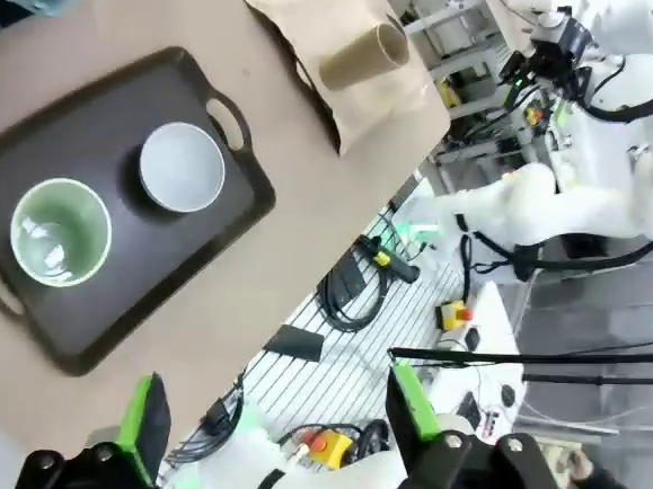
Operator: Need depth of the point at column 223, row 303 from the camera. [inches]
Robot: roughly 22.1 inches
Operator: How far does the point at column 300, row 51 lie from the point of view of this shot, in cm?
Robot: roughly 70.3 centimeters
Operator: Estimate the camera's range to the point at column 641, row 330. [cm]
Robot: roughly 283.4 centimeters
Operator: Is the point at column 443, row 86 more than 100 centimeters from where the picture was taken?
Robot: yes
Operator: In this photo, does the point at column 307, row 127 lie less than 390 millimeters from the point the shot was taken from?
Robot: no
